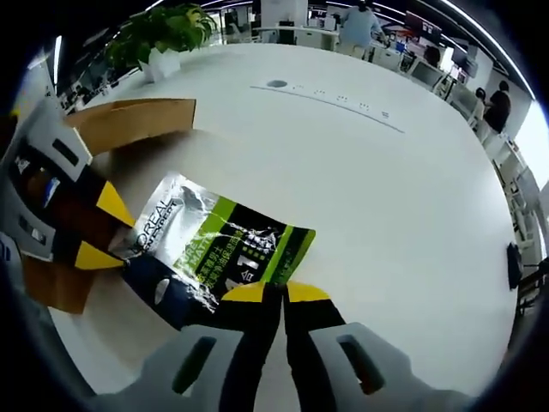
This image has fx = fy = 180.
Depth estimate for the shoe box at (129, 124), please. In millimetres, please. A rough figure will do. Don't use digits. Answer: one hundred thirteen millimetres
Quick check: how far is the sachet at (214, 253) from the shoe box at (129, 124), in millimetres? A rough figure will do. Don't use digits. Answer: one hundred forty-one millimetres
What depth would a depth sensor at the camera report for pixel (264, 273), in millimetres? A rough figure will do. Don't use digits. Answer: one hundred twenty-six millimetres
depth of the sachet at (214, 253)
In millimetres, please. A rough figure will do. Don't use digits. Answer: one hundred thirty-one millimetres
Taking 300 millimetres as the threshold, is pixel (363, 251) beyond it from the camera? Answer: no
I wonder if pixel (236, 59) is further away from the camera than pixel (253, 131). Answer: yes
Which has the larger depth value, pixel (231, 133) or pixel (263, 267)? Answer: pixel (231, 133)
